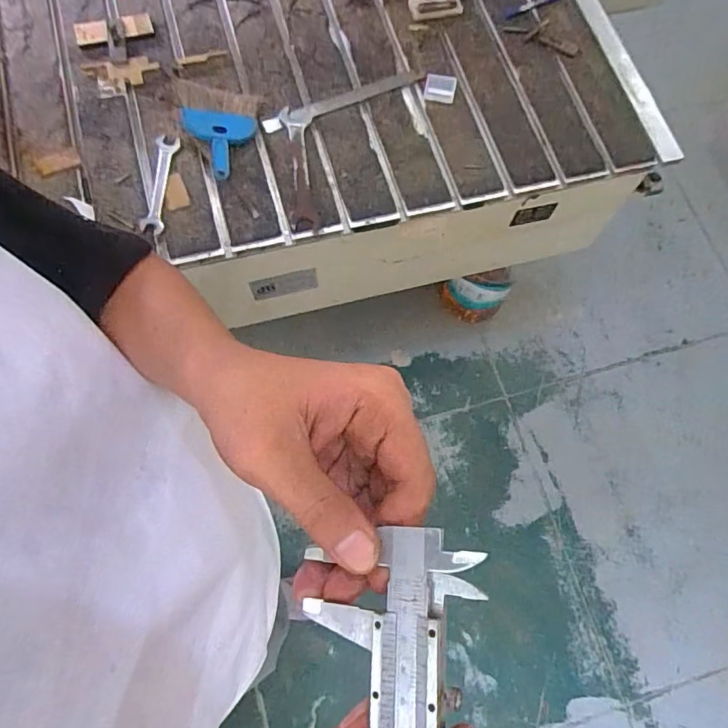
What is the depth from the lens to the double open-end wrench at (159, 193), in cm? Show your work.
Opposite edges: (170, 135), (150, 235)
Actual size parallel to the image plane ≈ 17.5 cm
Apparent size = √((170 - 150)² + (235 - 135)²) = 102 px
Focal length ≈ 500 px
Distance from the camera = focal length · actual size / apparent size = 500 · 17.5 / 102 = 85.8 cm
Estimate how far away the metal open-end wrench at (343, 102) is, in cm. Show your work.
Opposite edges: (270, 132), (412, 71)
Actual size parallel to the image plane ≈ 28.4 cm
Apparent size = √((412 - 270)² + (132 - 71)²) = 155 px
Distance from the camera = focal length · actual size / apparent size = 500 · 28.4 / 155 = 91.6 cm
